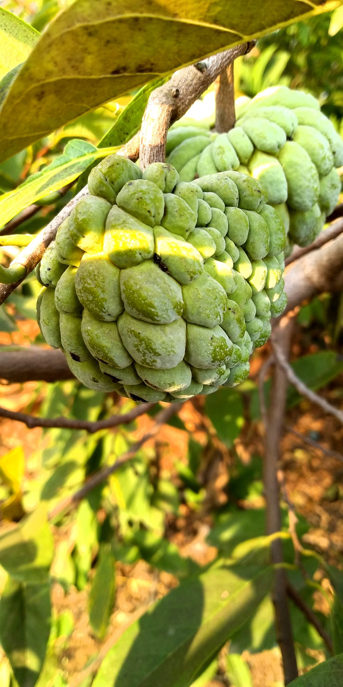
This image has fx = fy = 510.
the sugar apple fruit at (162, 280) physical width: 8.5 centimeters
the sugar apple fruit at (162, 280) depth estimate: 15.9 centimeters
